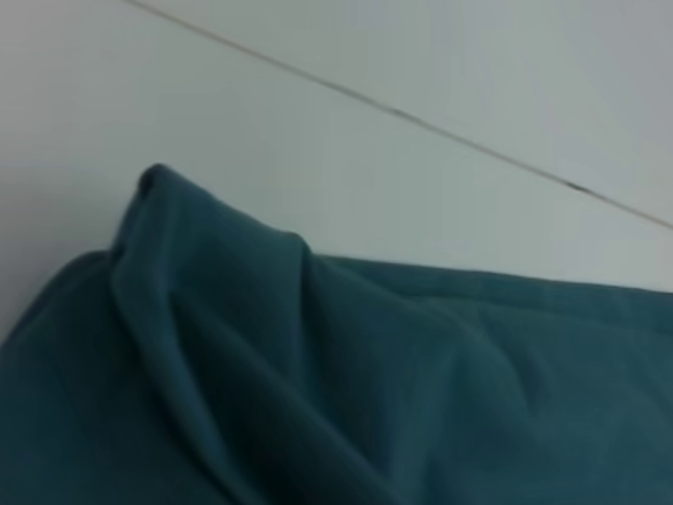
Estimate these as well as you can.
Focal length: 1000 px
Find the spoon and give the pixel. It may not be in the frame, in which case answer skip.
skip
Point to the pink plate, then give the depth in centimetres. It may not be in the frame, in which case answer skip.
skip
Give me the range from the camera to the point at (129, 285). Answer in centimetres. No need to be exact.
Roughly 24 cm.
Locate the shirt with one point. It may not be in the frame, in which case answer skip.
(397, 444)
